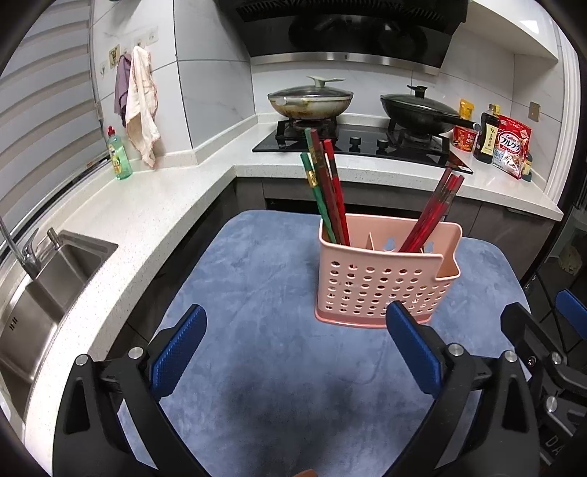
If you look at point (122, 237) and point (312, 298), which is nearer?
point (312, 298)

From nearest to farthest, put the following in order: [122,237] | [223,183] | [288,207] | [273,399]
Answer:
[273,399], [122,237], [223,183], [288,207]

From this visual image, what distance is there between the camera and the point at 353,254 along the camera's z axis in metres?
0.219

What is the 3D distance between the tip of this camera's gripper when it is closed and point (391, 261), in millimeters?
130

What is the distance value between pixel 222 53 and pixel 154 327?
932mm

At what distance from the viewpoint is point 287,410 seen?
0.697 ft

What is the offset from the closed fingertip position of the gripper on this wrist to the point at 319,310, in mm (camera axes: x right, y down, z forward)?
(35, 65, 172)

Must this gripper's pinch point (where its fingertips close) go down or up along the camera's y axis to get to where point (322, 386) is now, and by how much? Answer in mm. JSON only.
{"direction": "down", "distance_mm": 149}

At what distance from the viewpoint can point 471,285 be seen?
326mm

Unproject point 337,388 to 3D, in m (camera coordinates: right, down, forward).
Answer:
(0.053, 0.186, 0.232)

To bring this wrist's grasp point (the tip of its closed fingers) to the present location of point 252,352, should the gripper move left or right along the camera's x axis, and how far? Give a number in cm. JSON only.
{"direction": "left", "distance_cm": 5.5}

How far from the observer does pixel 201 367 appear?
0.828ft

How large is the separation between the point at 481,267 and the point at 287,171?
0.546 m

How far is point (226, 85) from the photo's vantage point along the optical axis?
0.727 meters

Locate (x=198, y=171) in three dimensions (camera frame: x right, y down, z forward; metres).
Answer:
(-0.286, -0.200, 0.613)

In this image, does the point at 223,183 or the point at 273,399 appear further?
the point at 223,183

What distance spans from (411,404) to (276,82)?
48.91 inches

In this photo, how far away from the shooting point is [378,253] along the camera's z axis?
210 millimetres

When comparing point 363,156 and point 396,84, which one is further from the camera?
point 396,84

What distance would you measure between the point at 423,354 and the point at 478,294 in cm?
38.6

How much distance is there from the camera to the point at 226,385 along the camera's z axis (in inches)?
9.29

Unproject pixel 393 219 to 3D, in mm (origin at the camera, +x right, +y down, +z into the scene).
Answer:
(121, -23, 255)

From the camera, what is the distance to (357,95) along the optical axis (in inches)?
35.40

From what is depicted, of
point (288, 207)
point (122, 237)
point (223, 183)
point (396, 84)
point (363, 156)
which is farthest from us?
point (396, 84)

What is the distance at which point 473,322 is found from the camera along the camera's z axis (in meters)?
0.271

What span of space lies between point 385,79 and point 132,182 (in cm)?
115.6

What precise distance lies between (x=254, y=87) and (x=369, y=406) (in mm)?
1263
